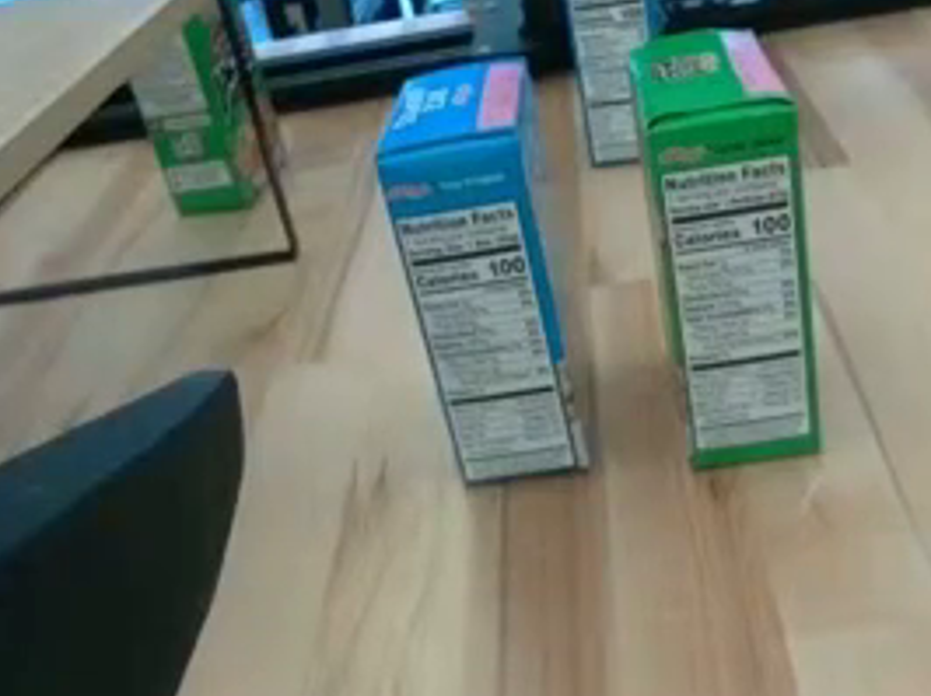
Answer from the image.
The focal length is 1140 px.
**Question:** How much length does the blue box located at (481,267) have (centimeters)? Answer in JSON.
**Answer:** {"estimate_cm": 14.1}

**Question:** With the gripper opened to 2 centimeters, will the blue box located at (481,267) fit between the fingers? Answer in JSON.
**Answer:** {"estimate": false}

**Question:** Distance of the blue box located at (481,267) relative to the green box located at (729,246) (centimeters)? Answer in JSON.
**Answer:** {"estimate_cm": 7.7}

